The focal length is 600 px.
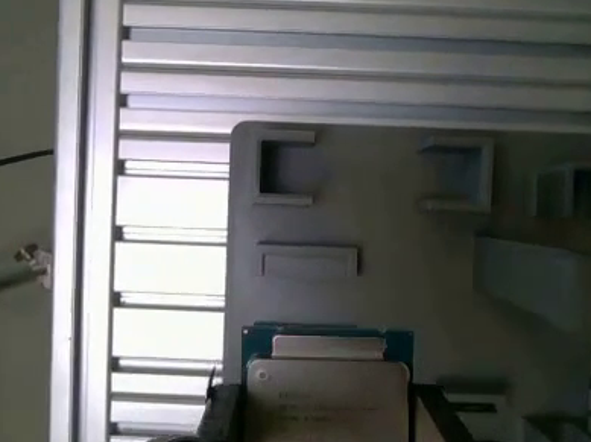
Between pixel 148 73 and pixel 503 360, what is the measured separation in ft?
0.888

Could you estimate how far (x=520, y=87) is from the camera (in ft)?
1.176

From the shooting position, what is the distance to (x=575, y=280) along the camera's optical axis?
217 mm

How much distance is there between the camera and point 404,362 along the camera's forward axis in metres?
0.159

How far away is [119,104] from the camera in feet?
1.169

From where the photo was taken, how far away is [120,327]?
14.15 inches

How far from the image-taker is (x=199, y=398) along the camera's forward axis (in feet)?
1.187

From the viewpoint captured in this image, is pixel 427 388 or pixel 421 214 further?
pixel 421 214

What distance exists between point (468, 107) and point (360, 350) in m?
0.239

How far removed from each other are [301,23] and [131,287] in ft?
0.615

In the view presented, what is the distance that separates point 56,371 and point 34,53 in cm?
98.7

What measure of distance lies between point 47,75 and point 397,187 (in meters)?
1.021

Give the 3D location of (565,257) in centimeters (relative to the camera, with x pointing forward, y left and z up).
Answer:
(22.4, -10.0, -1.4)

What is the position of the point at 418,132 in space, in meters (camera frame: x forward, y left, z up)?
(0.351, -0.071, 0.051)

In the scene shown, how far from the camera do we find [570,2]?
1.170 feet

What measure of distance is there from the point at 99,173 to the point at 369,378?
0.823ft

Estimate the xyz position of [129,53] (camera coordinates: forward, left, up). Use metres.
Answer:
(0.353, 0.098, 0.099)

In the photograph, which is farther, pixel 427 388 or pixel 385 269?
pixel 385 269

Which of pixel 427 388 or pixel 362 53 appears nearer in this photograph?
pixel 427 388

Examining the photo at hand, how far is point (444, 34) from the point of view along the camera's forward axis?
0.357m

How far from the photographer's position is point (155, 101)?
14.01 inches
